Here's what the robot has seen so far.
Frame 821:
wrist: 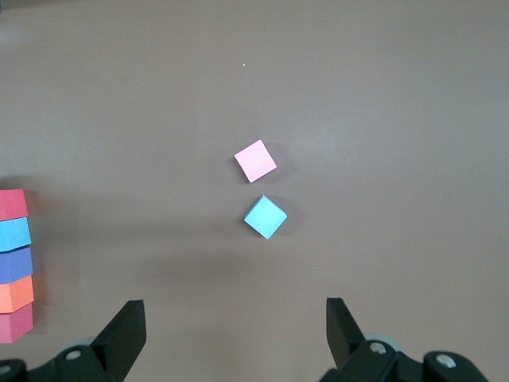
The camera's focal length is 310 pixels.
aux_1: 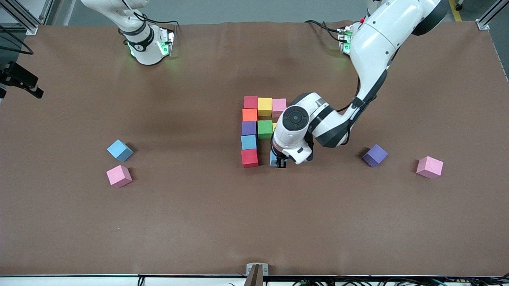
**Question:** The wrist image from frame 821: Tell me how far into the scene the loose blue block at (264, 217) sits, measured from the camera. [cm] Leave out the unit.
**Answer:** 59.5

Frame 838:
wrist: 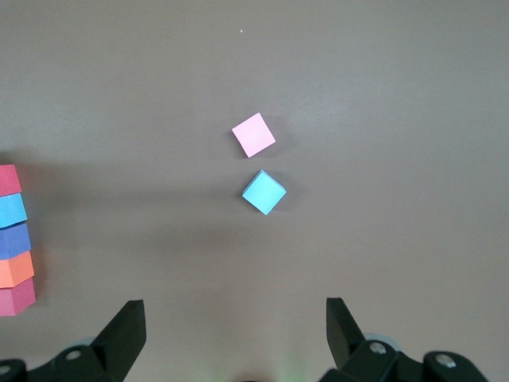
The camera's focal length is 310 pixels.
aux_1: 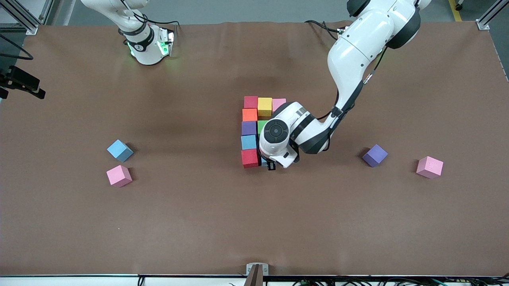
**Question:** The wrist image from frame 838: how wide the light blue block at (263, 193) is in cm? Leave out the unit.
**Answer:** 6.4

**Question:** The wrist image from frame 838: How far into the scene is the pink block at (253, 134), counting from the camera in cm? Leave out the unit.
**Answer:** 56.8

